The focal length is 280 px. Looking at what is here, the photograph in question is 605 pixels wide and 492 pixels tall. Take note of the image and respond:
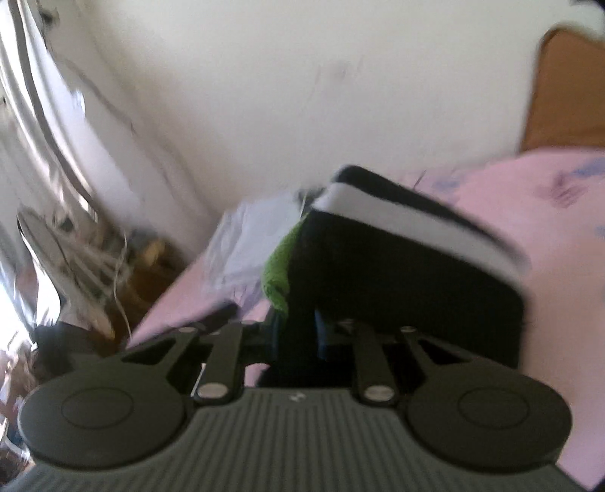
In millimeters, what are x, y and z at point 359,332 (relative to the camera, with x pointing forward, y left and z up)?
(87, -20, -30)

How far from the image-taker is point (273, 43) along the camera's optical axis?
0.38 m

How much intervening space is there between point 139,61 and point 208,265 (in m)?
0.53

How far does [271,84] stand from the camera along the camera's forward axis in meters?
0.44

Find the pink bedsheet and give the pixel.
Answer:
(560, 265)

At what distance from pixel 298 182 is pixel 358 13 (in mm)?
361

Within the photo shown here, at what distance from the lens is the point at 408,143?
0.41m

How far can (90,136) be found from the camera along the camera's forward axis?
0.55 m

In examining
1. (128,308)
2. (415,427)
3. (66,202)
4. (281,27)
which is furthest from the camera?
(66,202)

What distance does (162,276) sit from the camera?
28.23 inches

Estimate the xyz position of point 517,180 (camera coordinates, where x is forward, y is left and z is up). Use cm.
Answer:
(28.1, -28.8, 8.2)

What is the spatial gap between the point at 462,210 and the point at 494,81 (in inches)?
7.75

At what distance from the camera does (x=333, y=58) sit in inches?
14.22

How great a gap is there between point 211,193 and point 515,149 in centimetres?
70.9

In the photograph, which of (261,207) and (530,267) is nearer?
(530,267)

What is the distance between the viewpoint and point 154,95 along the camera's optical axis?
555 millimetres

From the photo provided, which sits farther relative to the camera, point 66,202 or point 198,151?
point 66,202

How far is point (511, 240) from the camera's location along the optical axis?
0.23 metres
